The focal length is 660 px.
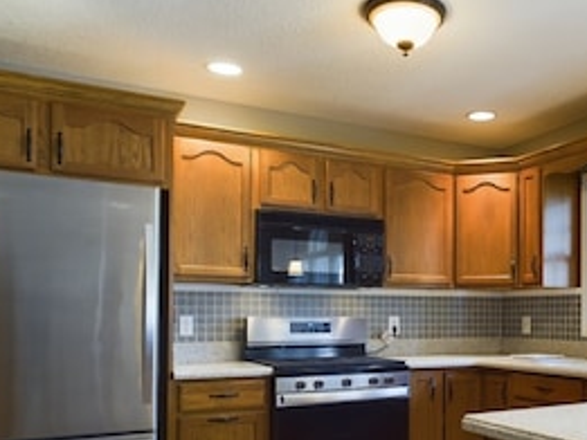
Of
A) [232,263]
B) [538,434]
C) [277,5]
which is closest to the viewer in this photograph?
[538,434]

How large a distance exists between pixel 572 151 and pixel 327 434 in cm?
208

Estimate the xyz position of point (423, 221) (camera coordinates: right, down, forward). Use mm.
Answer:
(826, 10, 4144)

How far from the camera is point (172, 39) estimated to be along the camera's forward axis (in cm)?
330

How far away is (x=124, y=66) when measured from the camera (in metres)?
3.68

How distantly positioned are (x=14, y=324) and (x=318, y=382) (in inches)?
52.8

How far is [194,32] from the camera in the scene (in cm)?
321

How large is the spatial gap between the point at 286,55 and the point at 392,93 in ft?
2.34

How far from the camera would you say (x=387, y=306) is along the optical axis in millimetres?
4289

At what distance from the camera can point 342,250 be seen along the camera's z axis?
389 cm

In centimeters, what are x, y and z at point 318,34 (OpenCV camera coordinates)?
(14, -78, 312)

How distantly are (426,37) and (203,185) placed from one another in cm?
145

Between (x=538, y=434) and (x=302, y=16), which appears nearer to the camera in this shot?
(x=538, y=434)

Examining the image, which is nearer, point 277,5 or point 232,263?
point 277,5

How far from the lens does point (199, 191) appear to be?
370 cm

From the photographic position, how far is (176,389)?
3.17m

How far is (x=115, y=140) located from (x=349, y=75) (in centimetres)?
116

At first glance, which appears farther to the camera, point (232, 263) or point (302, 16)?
point (232, 263)

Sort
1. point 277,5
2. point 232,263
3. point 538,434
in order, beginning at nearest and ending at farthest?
point 538,434
point 277,5
point 232,263

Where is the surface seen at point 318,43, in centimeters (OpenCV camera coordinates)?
(14, -77, 321)

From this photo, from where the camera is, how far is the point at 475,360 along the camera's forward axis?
377cm

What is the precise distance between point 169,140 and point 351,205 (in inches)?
43.9

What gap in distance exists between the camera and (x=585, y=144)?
3512mm
